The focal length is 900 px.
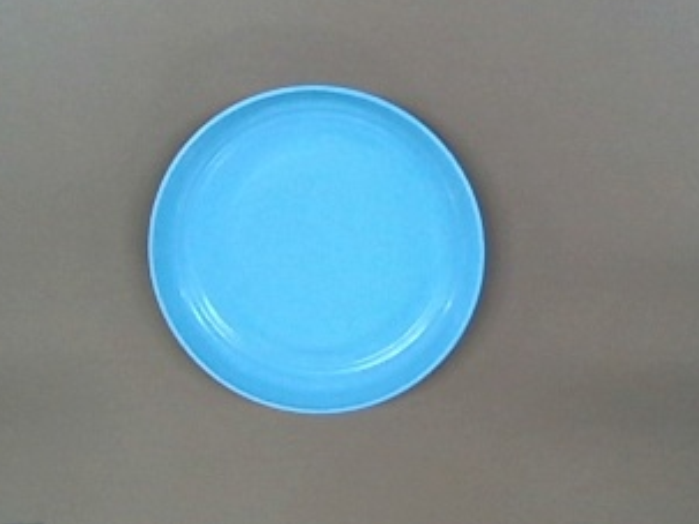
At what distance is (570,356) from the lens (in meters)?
0.56

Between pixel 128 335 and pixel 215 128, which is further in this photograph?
pixel 128 335

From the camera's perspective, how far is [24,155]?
0.54m

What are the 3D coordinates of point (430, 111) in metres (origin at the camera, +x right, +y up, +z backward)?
(0.048, 0.089, -0.526)

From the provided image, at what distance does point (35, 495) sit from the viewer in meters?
0.60

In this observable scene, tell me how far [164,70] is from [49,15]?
0.243 feet

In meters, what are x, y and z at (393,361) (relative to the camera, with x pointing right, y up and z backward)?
(0.027, -0.060, -0.551)

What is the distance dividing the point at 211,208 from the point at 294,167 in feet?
0.18

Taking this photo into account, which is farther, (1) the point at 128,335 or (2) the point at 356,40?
(1) the point at 128,335

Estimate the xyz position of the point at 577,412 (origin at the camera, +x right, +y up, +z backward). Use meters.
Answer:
(0.145, -0.095, -0.565)

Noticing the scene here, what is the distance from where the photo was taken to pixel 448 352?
0.54 meters

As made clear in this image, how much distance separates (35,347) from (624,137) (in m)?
0.39

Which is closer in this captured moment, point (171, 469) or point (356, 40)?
point (356, 40)

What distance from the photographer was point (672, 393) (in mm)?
560

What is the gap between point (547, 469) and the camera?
576 millimetres

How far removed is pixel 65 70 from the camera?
53.0 centimetres

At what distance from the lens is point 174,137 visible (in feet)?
1.76

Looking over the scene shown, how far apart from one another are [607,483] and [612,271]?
14.1 centimetres

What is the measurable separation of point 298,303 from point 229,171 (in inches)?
3.56

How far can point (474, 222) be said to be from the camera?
52.1 cm

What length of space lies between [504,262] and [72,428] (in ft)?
0.97
